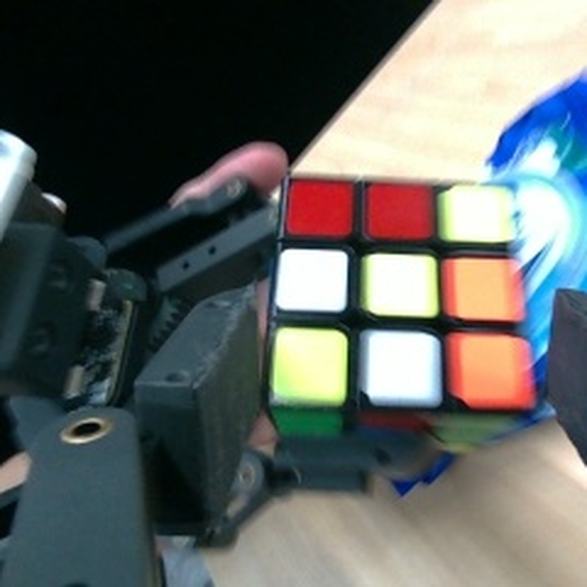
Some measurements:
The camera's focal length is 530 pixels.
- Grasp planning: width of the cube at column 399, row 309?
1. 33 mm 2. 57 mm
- 2
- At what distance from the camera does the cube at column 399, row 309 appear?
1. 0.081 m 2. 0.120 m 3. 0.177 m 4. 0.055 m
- 2
